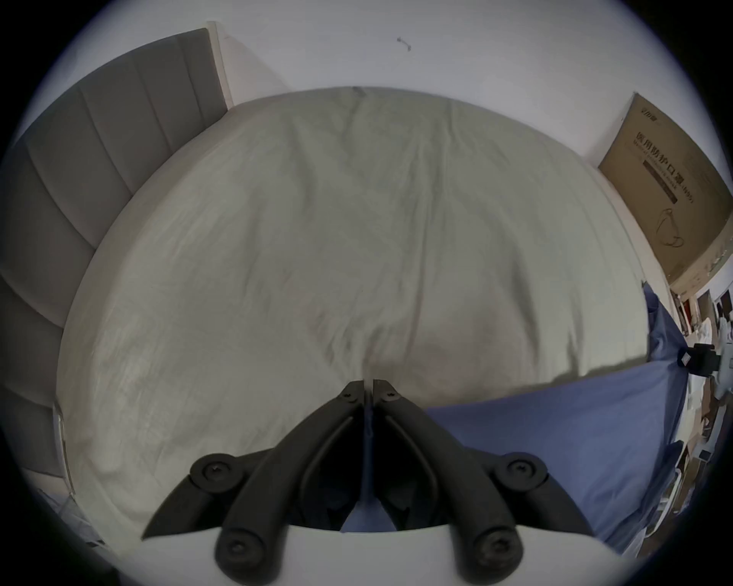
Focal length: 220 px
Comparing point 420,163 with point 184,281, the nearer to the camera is point 184,281.
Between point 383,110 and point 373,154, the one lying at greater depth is point 383,110.
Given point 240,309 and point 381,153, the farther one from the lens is point 381,153.
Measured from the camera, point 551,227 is 7.5 inches away.
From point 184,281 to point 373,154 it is 9.6 inches.
